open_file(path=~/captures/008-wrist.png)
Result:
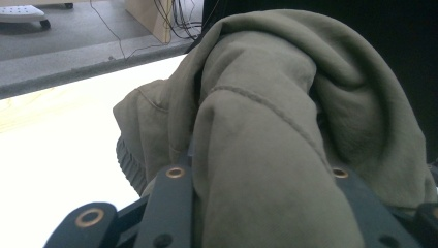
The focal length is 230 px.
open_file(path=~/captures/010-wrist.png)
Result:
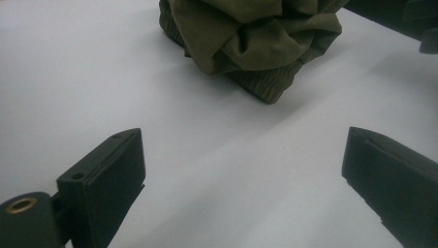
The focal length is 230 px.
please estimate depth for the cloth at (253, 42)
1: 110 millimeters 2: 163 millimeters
2: 163 millimeters
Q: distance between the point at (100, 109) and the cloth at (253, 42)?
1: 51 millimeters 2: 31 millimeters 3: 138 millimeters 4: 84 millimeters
3: 138 millimeters
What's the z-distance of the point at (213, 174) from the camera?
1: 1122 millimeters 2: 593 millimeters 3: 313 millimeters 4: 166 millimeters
4: 166 millimeters
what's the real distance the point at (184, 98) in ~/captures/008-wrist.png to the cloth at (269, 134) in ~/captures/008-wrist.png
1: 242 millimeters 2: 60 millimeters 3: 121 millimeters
2: 60 millimeters
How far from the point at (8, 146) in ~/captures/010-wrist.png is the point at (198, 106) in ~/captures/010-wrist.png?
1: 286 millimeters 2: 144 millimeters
2: 144 millimeters
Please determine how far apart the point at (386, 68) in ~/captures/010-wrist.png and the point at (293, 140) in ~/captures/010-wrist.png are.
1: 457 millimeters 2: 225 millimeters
2: 225 millimeters
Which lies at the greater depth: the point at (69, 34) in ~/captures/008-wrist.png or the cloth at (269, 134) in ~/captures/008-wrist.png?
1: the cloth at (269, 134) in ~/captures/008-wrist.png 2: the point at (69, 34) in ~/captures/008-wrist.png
2: the point at (69, 34) in ~/captures/008-wrist.png
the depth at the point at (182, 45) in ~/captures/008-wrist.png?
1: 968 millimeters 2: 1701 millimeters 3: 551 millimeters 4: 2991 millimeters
2: 1701 millimeters
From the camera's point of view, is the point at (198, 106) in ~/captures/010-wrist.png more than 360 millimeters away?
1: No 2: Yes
1: No
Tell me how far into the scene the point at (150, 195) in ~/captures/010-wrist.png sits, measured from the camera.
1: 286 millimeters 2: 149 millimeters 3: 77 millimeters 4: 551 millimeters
2: 149 millimeters
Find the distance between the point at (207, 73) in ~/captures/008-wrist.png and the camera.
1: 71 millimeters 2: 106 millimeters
2: 106 millimeters
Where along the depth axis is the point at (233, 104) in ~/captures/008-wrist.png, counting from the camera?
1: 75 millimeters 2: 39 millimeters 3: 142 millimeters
1: 75 millimeters
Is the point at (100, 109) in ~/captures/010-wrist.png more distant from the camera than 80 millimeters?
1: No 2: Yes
2: Yes
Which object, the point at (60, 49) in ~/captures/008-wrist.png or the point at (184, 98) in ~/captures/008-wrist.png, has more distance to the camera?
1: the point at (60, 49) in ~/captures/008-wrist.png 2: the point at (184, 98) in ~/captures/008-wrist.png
1: the point at (60, 49) in ~/captures/008-wrist.png
